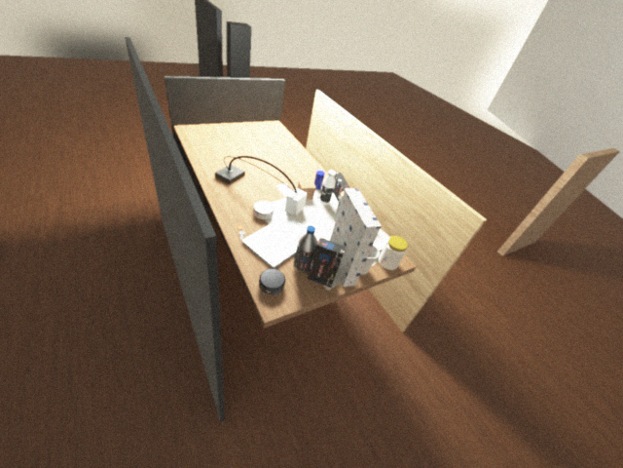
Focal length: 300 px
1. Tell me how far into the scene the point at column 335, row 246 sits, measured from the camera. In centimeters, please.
The camera's distance to the point at column 335, row 246 comes out to 94 cm.
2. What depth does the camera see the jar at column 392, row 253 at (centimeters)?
In camera coordinates, the jar at column 392, row 253 has a depth of 109 cm.
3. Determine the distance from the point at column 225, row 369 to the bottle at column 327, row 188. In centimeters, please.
Taking depth into account, the point at column 225, row 369 and the bottle at column 327, row 188 are 96 cm apart.
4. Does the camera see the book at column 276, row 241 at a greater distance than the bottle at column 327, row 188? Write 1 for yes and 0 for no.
0
